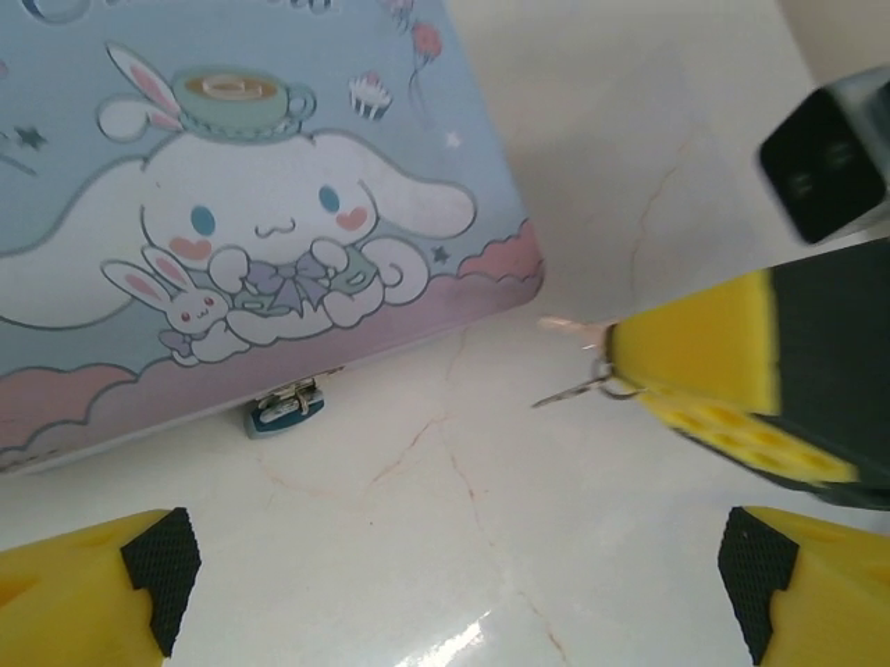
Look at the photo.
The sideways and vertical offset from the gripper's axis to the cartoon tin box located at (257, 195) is 53 mm left and 42 mm up.
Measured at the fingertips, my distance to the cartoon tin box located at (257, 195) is 104 mm.
